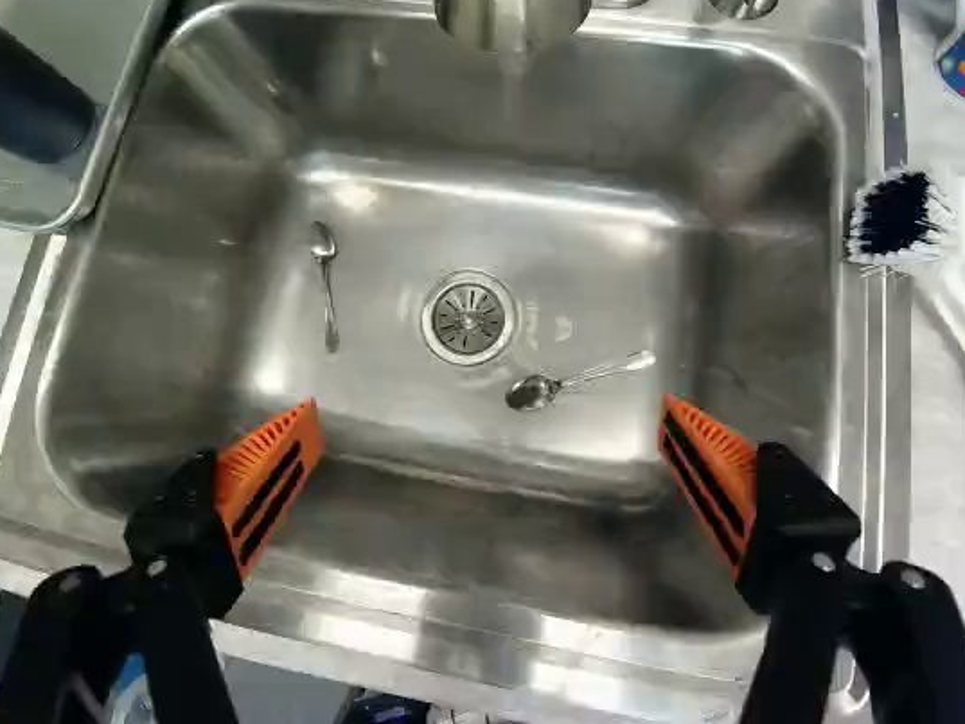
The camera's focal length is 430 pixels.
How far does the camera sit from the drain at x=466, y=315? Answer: 51.8cm
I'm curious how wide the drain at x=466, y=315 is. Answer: 11.0cm
